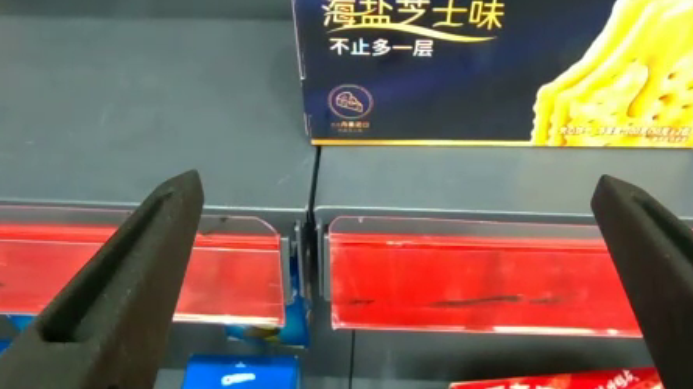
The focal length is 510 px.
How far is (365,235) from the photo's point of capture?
19.0cm

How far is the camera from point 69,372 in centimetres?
7.1

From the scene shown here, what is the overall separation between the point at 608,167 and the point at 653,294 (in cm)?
12.4

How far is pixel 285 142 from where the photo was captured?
22.3cm

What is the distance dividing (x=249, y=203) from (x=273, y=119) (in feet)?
0.160

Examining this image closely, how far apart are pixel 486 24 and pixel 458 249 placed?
0.264 ft

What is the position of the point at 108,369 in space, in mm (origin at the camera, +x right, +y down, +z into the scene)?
(-36, 27, 77)

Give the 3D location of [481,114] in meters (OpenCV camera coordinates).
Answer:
(0.054, -0.032, 0.202)

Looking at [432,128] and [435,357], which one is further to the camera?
[435,357]

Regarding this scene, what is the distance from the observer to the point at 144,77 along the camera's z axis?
0.838ft

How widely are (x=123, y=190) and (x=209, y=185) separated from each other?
34mm

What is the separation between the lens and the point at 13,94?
9.82 inches

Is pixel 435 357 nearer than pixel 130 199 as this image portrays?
No

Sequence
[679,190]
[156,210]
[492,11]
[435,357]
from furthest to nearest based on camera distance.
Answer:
[435,357]
[679,190]
[492,11]
[156,210]

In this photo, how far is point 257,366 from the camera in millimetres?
453

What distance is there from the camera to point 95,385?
2.90 inches

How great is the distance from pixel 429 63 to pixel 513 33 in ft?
0.101

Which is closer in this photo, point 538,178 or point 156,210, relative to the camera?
point 156,210

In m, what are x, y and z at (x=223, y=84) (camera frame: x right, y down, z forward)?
(-0.059, -0.053, 0.249)

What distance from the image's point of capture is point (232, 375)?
44.8 cm

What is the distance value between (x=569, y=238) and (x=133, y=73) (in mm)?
216

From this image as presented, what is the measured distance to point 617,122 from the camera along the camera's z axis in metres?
0.202

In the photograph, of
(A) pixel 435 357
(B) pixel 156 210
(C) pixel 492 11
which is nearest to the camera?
(B) pixel 156 210
